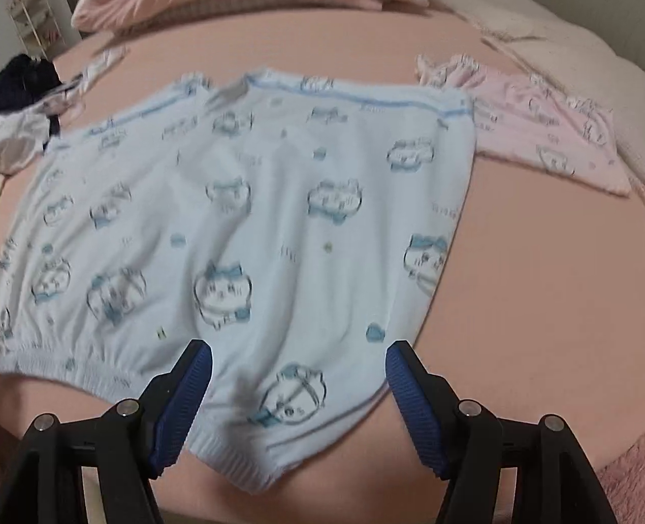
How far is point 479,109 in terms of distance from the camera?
0.795 feet

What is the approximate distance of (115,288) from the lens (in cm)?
16.7

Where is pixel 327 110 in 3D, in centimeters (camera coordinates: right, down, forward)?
(0.6, -13.5, 25.9)

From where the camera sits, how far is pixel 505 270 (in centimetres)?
16.6

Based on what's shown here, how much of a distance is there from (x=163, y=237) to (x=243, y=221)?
0.06 m

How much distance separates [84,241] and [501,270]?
0.953ft

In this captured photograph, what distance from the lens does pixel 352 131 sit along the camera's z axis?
240mm

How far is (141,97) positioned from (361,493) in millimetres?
459

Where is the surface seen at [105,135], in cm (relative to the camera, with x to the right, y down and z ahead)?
(-24.7, -14.7, 27.7)

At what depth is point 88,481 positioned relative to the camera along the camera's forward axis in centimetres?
10.2

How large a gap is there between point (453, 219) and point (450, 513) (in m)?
0.17

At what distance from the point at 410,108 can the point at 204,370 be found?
262mm

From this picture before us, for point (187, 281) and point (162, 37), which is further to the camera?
point (162, 37)

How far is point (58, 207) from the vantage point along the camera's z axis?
216 mm

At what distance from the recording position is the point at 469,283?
0.535ft

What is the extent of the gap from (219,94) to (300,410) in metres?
0.31

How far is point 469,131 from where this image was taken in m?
0.23

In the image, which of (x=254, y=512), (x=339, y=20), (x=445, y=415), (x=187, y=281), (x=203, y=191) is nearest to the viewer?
(x=445, y=415)

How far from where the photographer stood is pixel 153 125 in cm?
27.3

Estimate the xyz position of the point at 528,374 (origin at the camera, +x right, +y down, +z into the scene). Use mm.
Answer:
(110, 59, 132)

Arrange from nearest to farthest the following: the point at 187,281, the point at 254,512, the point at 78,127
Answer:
the point at 254,512, the point at 187,281, the point at 78,127

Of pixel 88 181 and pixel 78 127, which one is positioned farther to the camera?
pixel 78 127
